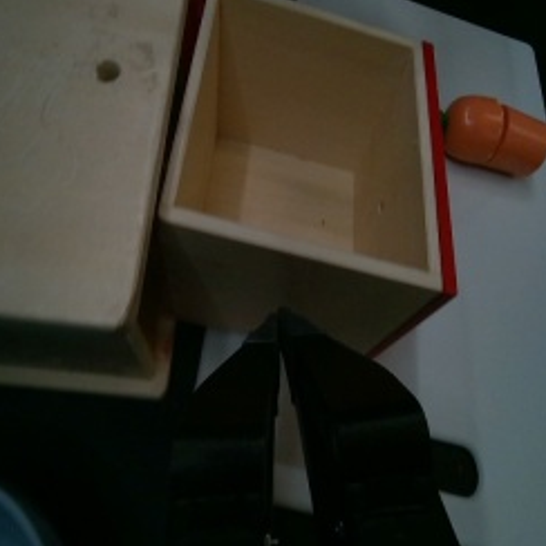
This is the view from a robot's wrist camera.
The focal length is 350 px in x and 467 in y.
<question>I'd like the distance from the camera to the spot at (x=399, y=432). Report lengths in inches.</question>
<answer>3 inches.</answer>
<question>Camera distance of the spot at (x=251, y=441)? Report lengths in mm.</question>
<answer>Estimated at 71 millimeters.</answer>
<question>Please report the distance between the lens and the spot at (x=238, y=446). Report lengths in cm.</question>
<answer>Its depth is about 7 centimeters.</answer>
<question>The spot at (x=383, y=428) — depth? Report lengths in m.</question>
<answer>About 0.07 meters.</answer>
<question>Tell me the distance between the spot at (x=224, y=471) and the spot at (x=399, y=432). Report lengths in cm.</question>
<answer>4 centimeters or so.</answer>
